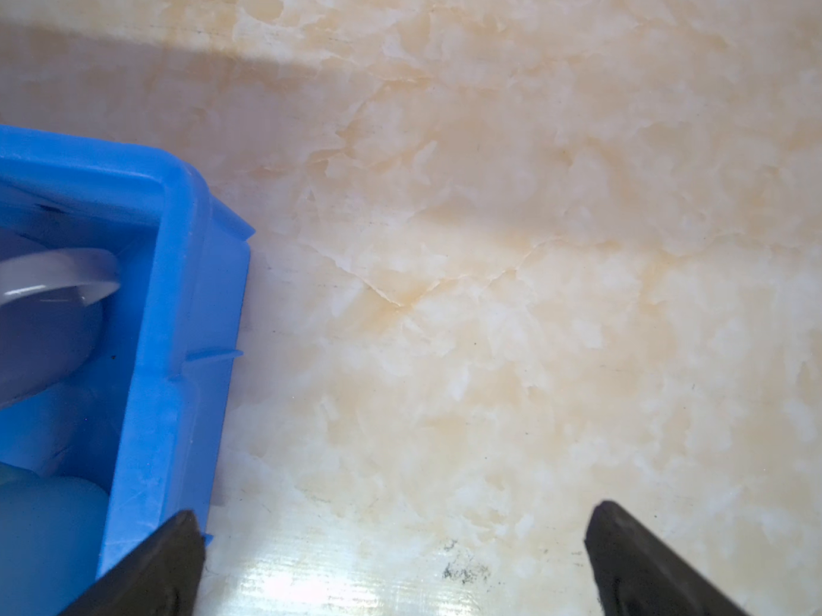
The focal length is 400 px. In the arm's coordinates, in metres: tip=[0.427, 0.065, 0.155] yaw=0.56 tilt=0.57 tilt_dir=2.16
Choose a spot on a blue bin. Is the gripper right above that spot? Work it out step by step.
Blue bin: pixel (40, 169)
Spot straight below the gripper: (396, 418)
Offset right in the image ≈ -0.137 m
Offset up in the image ≈ 0.105 m
Image right, in the arm's axes = (cos(yaw), sin(yaw)) = (cos(0.56), sin(0.56)) = (0.847, 0.531)
Image up, in the arm's axes = (-sin(yaw), cos(yaw)) = (-0.531, 0.847)
Move = offset right × image right + offset up × image up = -0.137 × (0.847, 0.531) + 0.105 × (-0.531, 0.847) = (-0.172, 0.016) m
New position = tip + move = (0.427, 0.065) + (-0.172, 0.016) = (0.255, 0.081) m
Distance to move = √((-0.172)² + 0.016²) = 0.173 m
Lined up (within 0.02 m)? 0.173 ≥ 0.02, so no
